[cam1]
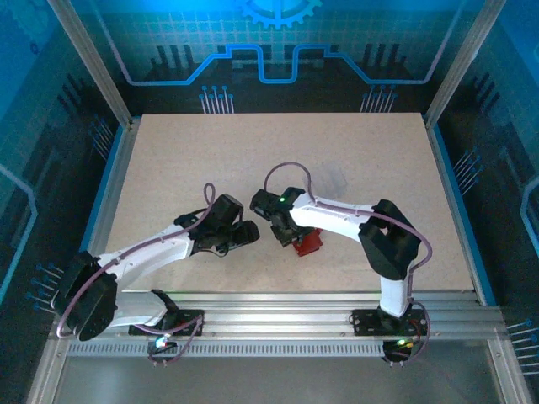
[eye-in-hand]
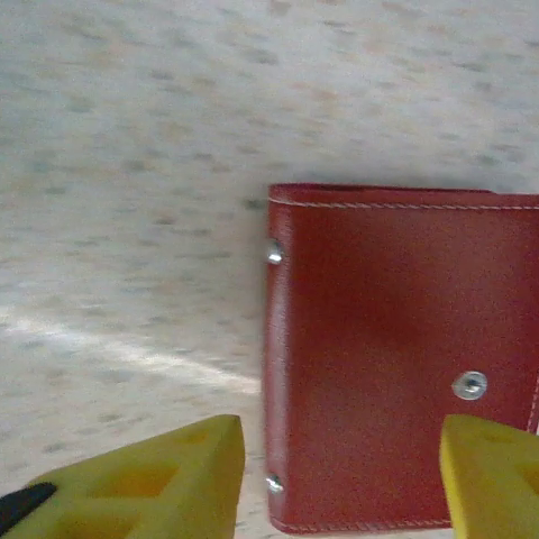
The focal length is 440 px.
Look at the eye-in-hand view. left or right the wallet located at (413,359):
Right.
